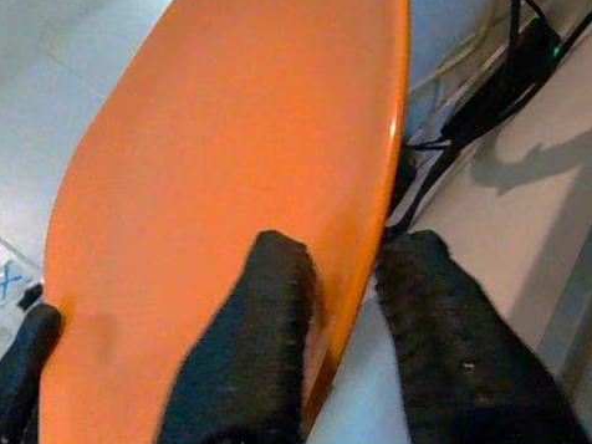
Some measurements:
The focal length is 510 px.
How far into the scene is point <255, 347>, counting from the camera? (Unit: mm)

Estimated at 66 mm.

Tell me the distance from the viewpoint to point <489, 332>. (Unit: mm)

The camera is 66 mm from point <489, 332>.

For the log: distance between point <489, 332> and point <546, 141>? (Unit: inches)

My estimate is 11.6 in.

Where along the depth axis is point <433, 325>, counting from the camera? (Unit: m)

It's 0.069 m away.

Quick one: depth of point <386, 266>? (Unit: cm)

8.7 cm, roughly.

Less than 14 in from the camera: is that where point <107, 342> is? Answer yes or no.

Yes

